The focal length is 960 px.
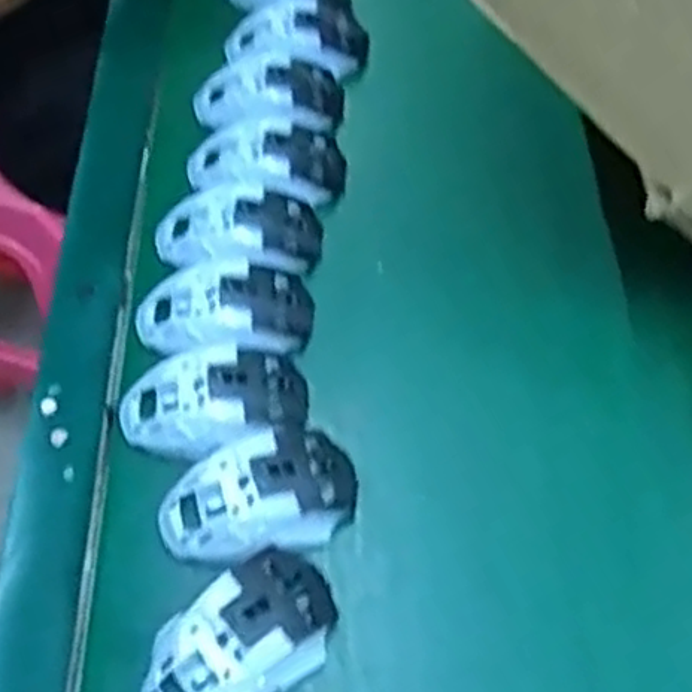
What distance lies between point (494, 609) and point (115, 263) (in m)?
0.336

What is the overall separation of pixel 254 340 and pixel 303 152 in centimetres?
16.4

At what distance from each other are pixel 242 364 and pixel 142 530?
0.117m

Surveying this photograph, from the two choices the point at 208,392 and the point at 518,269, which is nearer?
the point at 208,392

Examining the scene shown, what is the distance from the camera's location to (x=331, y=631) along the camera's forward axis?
549 mm

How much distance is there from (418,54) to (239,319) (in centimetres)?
31.7

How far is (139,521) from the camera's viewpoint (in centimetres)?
58.6

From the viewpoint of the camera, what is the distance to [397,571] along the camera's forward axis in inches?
22.72

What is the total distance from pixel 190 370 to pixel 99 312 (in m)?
0.100

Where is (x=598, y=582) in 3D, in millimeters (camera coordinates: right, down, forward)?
(144, 135, 584)

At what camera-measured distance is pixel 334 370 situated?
0.640 m

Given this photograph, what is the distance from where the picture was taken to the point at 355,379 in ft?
2.106

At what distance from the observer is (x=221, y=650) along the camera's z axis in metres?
0.512

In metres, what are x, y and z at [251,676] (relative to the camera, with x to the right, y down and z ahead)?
(-0.050, 0.169, 0.508)

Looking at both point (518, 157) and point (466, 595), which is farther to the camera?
point (518, 157)

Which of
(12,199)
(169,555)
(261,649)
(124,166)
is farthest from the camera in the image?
(12,199)

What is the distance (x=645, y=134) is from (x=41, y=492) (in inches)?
16.12

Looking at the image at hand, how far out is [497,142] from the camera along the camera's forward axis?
772 millimetres

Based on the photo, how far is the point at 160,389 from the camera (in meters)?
0.594

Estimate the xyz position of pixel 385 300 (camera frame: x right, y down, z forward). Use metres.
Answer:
(0.027, -0.033, 0.680)

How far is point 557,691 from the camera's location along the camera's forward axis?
54.6 cm

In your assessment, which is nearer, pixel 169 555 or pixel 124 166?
pixel 169 555

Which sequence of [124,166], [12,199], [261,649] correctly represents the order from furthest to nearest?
[12,199] → [124,166] → [261,649]
